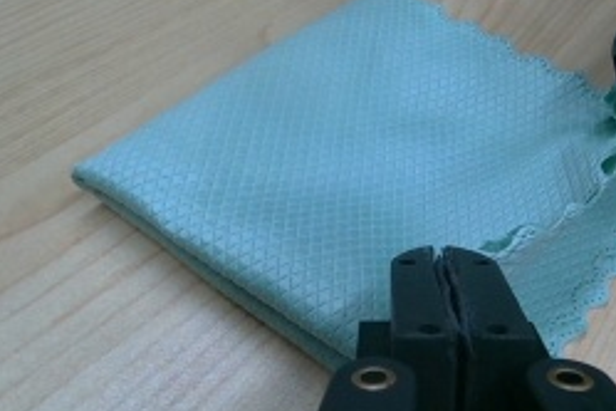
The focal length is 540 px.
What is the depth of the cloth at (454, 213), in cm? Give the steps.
Actual size ≈ 12.2 cm
Edge pixels: (243, 64), (587, 307)
Apparent size = √((587 - 243)² + (307 - 64)²) = 421 px
Distance = focal length · actual size / apparent size = 540 · 12.2 / 421 = 15.6 cm
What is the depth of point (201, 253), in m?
0.114
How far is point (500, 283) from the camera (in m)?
0.092
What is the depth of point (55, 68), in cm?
16.7
